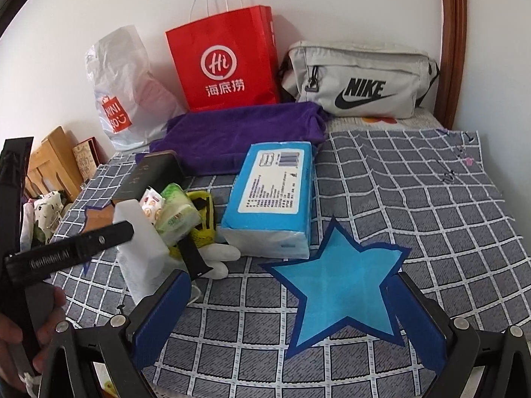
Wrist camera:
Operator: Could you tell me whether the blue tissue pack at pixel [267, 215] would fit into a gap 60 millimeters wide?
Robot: No.
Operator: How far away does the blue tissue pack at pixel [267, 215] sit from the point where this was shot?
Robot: I'd estimate 236 millimeters.
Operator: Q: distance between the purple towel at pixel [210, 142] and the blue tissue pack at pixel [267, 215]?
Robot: Looks like 308 millimeters.
